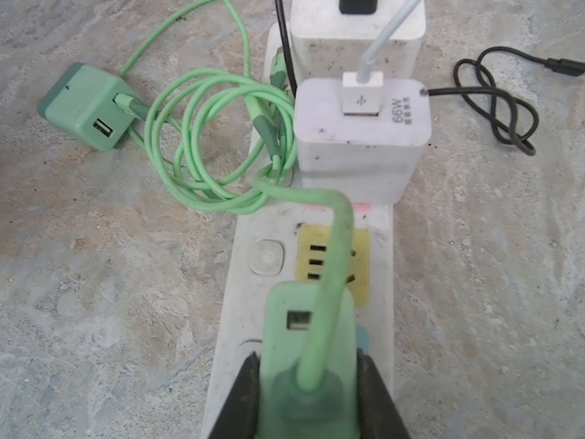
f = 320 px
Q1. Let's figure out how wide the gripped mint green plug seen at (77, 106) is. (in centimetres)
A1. About 5.1 cm

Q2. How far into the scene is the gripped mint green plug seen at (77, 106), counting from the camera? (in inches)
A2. About 7.6 in

